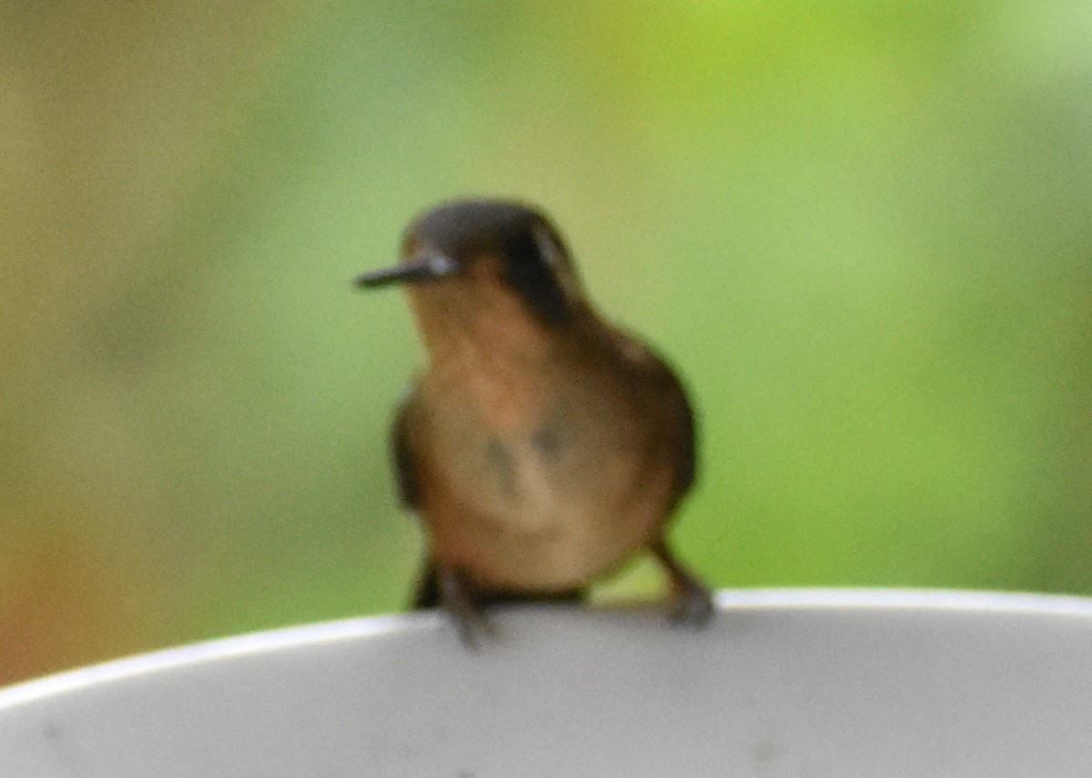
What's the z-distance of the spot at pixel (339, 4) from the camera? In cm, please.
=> 36.1
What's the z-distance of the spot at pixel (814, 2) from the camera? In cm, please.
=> 36.9
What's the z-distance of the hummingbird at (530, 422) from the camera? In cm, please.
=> 27.2
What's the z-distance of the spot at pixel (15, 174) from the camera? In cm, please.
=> 35.4
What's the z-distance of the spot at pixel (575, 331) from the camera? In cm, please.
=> 27.6
